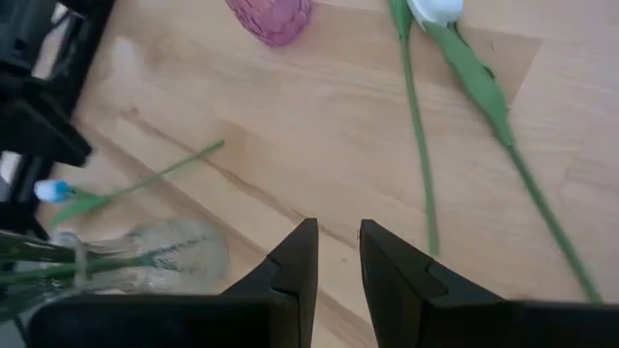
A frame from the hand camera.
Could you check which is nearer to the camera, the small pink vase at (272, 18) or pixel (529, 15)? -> Pixel (529, 15)
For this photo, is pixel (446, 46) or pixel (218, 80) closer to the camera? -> Pixel (446, 46)
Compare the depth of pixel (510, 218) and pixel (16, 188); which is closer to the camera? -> Pixel (510, 218)
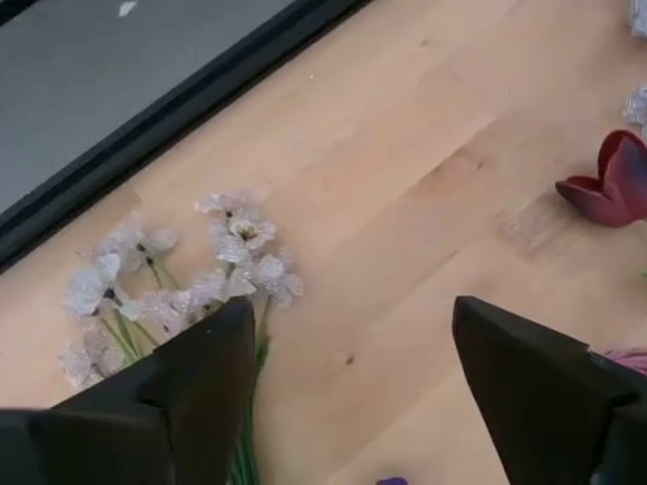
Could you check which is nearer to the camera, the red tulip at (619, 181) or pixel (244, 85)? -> The red tulip at (619, 181)
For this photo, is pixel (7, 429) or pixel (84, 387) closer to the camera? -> Pixel (7, 429)
